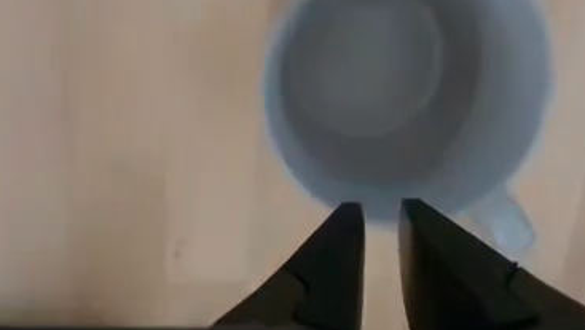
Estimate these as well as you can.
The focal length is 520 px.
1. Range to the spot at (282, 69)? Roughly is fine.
25 cm
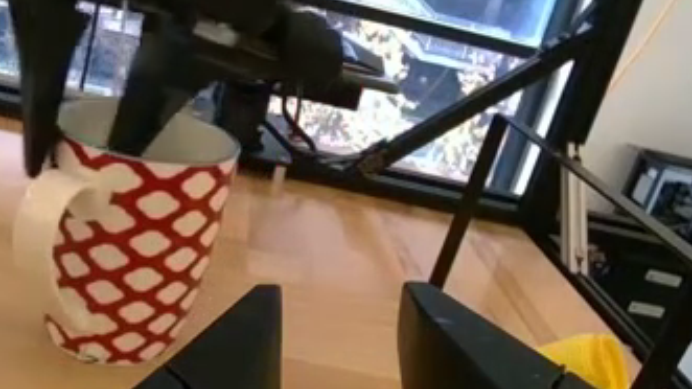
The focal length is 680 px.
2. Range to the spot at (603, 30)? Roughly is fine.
72 cm
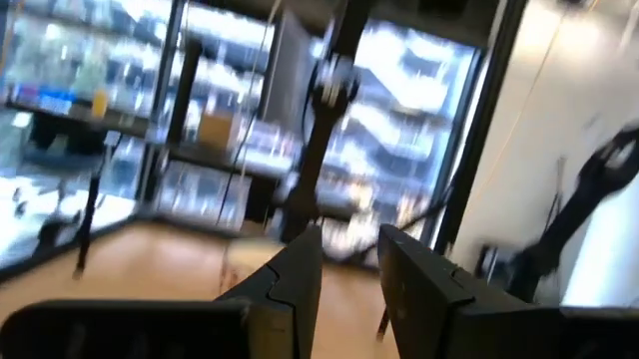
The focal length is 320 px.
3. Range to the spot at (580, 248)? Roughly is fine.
276 cm
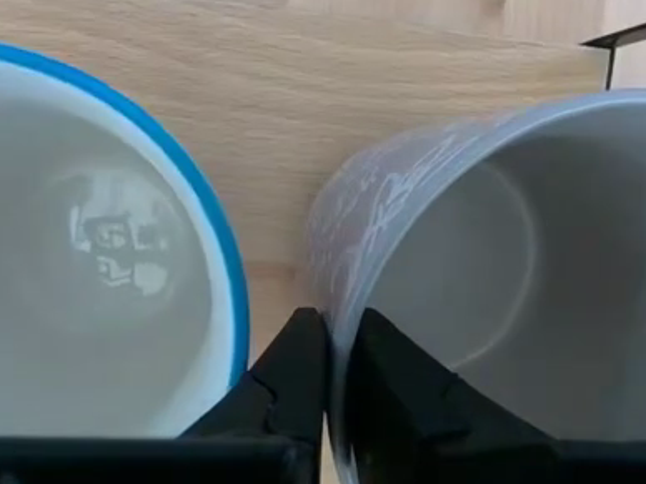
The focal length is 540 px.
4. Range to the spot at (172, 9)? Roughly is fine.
18 cm
